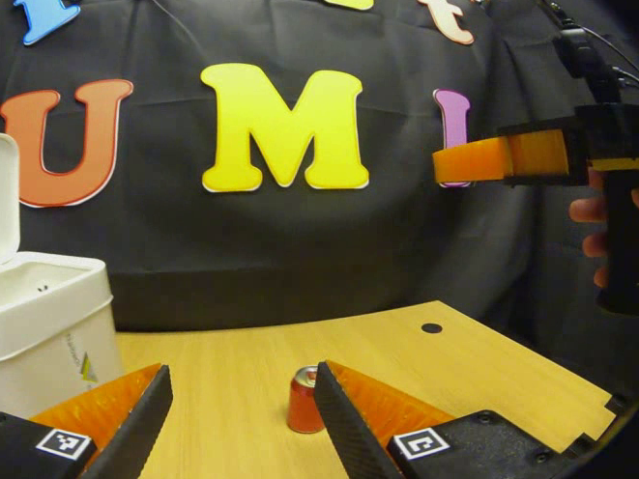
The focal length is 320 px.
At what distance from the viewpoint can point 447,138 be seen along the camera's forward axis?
0.678 metres

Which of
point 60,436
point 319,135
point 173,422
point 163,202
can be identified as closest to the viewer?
point 60,436

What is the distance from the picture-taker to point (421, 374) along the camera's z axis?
0.496m

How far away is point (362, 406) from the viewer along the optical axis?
10.3 cm

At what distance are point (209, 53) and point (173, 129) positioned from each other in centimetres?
21.0

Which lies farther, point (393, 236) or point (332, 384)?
point (393, 236)

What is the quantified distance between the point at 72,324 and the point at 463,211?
0.848 metres

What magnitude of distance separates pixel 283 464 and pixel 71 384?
266 mm

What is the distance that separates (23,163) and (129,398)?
2.097 feet

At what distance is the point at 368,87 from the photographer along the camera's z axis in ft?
2.052

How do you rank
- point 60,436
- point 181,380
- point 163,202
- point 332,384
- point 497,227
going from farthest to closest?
point 497,227 → point 163,202 → point 181,380 → point 332,384 → point 60,436

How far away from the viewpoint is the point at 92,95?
0.431m

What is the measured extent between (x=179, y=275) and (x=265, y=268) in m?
0.173

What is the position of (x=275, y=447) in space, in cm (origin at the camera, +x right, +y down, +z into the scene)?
(-3.9, 30.2, 31.0)

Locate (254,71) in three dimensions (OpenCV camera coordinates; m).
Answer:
(-0.111, -0.385, 0.530)

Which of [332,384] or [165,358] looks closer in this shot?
[332,384]

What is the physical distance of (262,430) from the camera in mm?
343

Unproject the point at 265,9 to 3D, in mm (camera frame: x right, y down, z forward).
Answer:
(-83, -606, 520)

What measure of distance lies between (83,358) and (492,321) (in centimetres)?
111.6

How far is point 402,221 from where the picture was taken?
69.0 cm

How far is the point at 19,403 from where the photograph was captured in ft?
0.394

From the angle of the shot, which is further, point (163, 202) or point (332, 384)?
point (163, 202)

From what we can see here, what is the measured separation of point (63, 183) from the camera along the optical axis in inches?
17.08
